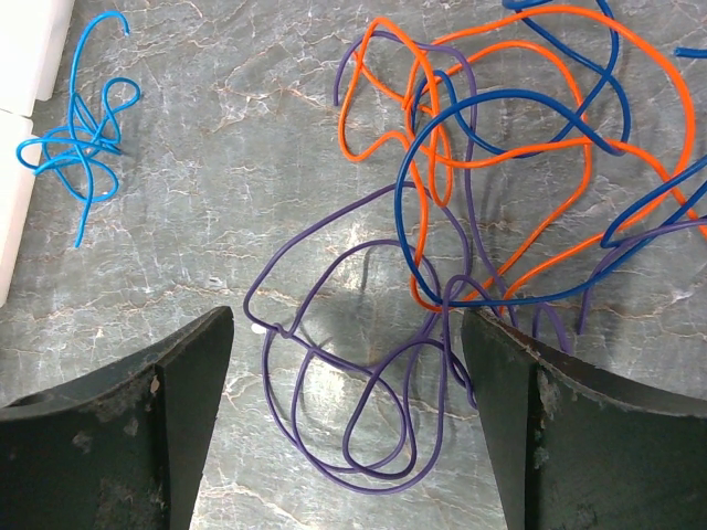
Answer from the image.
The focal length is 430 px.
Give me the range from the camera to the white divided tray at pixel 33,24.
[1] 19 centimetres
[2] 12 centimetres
1
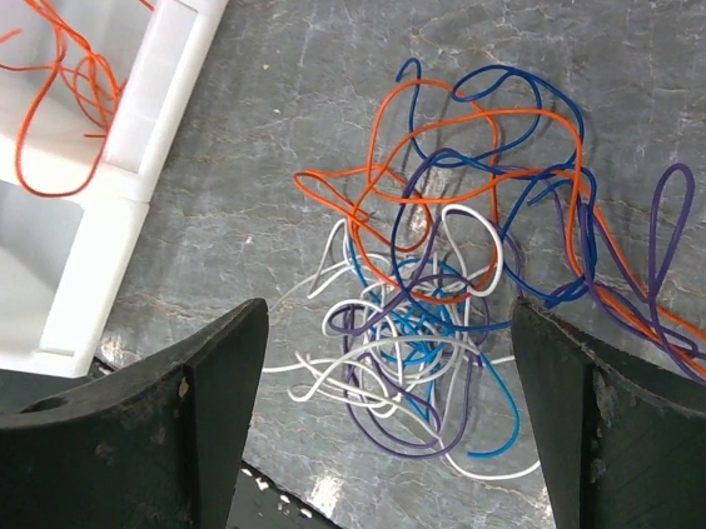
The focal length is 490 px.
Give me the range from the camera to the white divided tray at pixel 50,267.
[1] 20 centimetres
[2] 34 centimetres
2
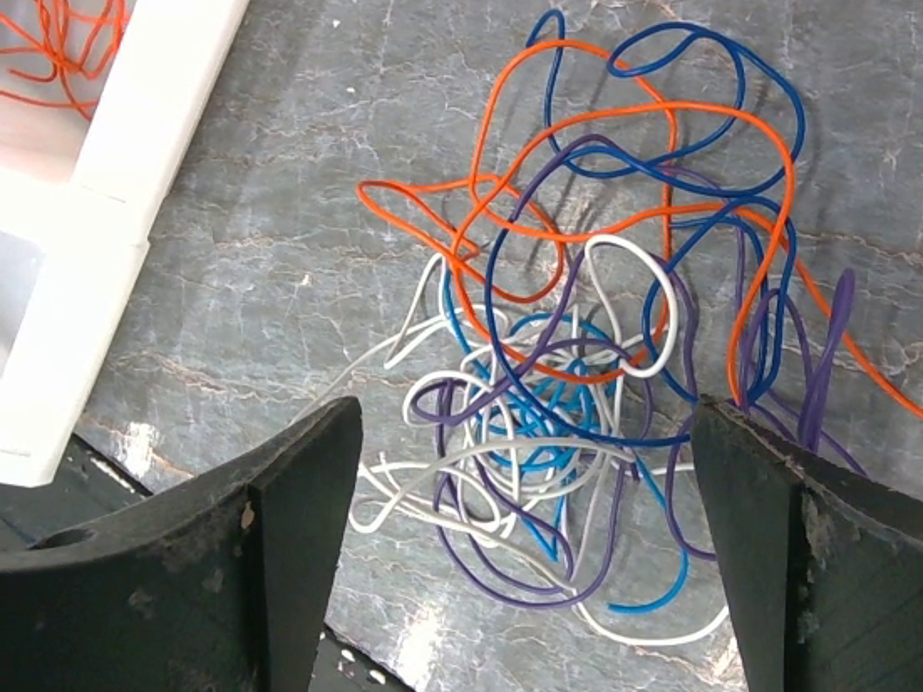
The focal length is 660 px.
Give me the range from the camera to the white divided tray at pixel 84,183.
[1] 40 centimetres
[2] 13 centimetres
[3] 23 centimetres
3
